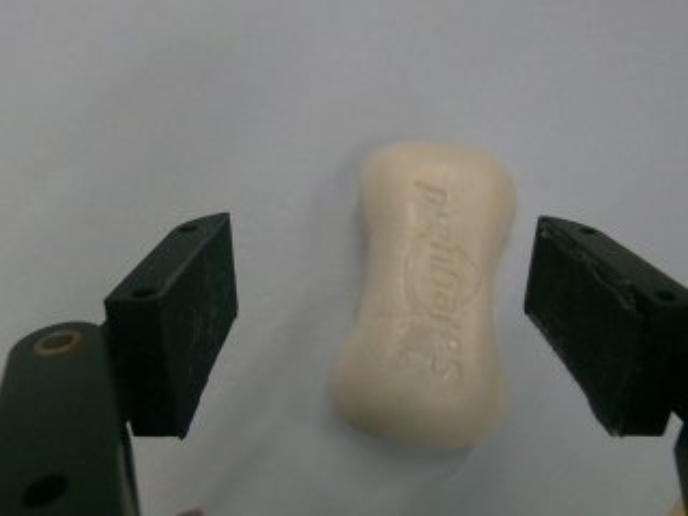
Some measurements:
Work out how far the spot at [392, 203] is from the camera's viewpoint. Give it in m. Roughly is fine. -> Looks like 0.14 metres.
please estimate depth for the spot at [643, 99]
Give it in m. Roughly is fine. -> About 0.18 metres from the camera.
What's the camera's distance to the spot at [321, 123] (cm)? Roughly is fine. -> The camera is 18 centimetres from the spot at [321, 123].
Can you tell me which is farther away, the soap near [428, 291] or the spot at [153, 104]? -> The spot at [153, 104] is deeper.
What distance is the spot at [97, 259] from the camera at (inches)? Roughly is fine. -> About 6 inches.
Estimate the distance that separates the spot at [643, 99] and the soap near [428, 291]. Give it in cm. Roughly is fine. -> The distance is about 13 centimetres.
